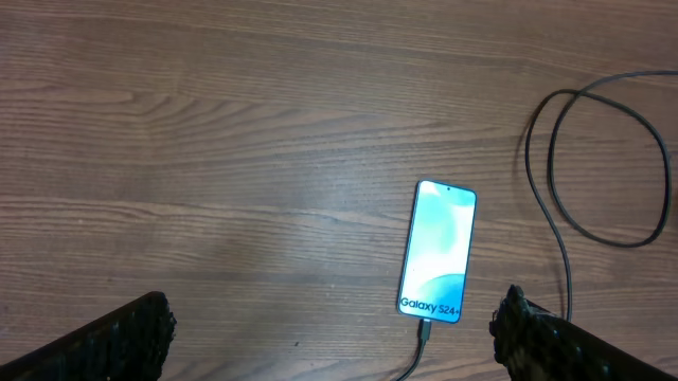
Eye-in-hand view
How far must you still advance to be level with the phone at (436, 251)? 25.9 cm
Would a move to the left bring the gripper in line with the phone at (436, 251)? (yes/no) no
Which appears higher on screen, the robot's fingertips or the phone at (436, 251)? the phone at (436, 251)
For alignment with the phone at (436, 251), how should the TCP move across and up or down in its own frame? right by 11.3 cm, down by 16.8 cm
